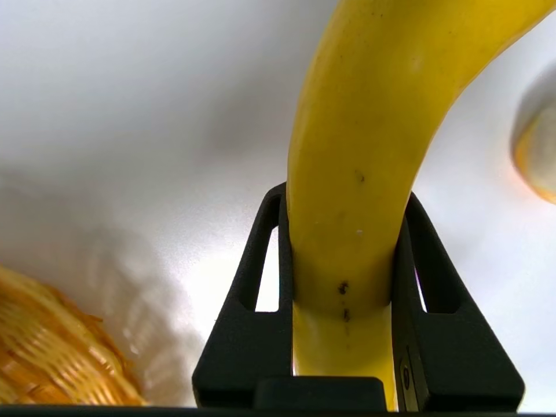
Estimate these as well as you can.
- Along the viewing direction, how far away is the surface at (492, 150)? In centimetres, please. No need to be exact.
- Roughly 21 cm.
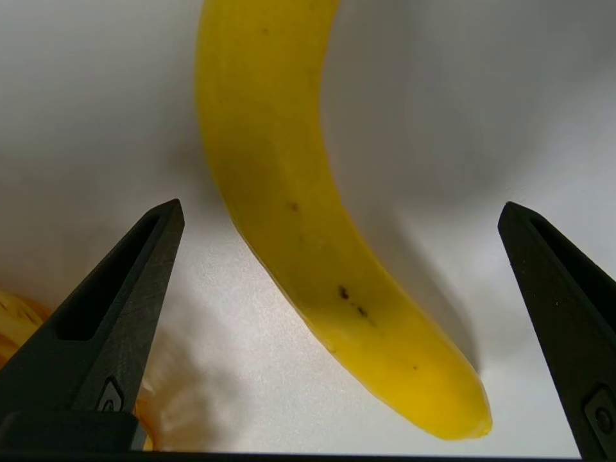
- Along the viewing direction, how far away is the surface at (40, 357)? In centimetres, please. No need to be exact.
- Roughly 7 cm.
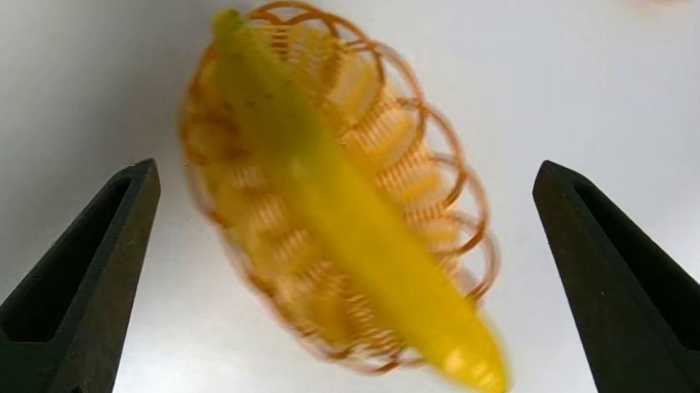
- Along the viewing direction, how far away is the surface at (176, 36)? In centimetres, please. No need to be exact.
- Roughly 28 cm.
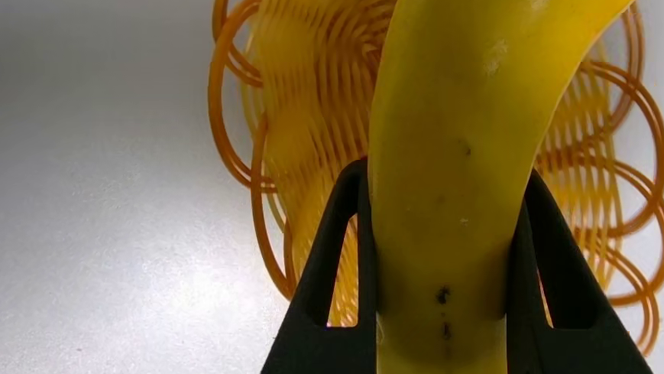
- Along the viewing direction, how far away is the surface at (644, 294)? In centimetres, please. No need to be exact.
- Roughly 22 cm.
